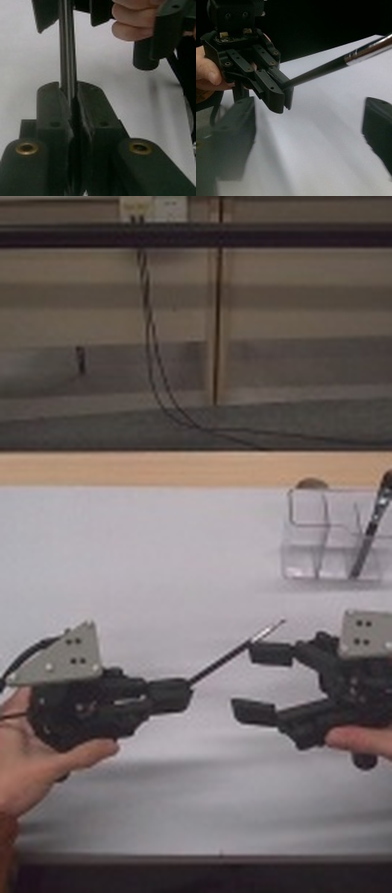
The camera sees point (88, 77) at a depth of 34 cm.
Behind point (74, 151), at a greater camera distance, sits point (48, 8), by 7 cm.
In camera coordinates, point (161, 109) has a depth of 33 cm.
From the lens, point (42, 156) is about 7 cm away.
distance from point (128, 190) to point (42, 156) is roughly 2 cm
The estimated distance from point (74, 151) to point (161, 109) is 25 cm.
